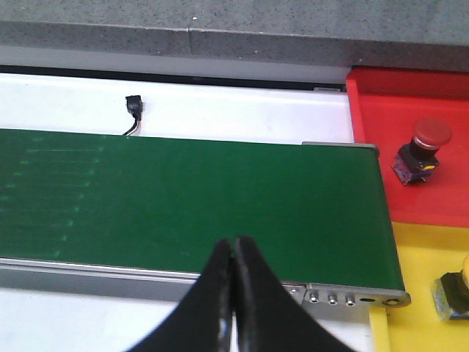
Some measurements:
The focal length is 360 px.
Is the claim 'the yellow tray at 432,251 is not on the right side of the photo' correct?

no

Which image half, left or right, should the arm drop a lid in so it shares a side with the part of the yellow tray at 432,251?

right

